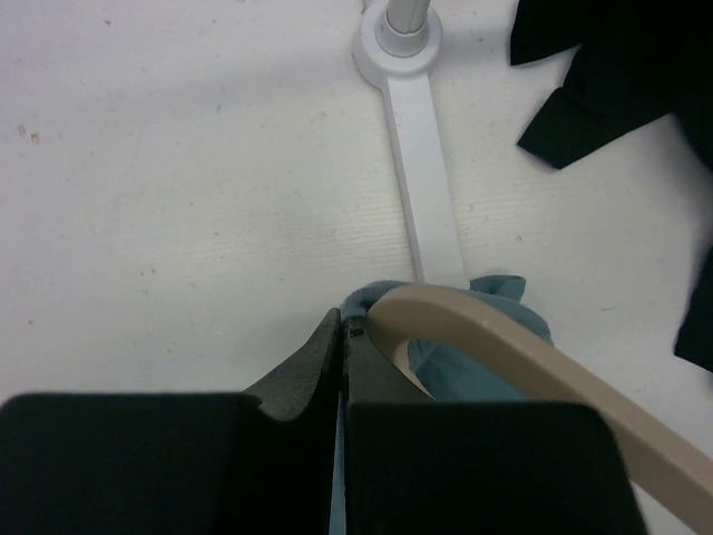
> So how far away from us is the spot at pixel 349,88 in this picture? A rough figure will do. Spell it out.
thirty-one centimetres
> For this image, determine the depth of the spot at pixel 250,258. A rough figure will do. Spell it out.
thirty-one centimetres
> What's the distance from my viewpoint to the spot at pixel 520,62? A rough figure will do. Spell it out.
thirty-one centimetres
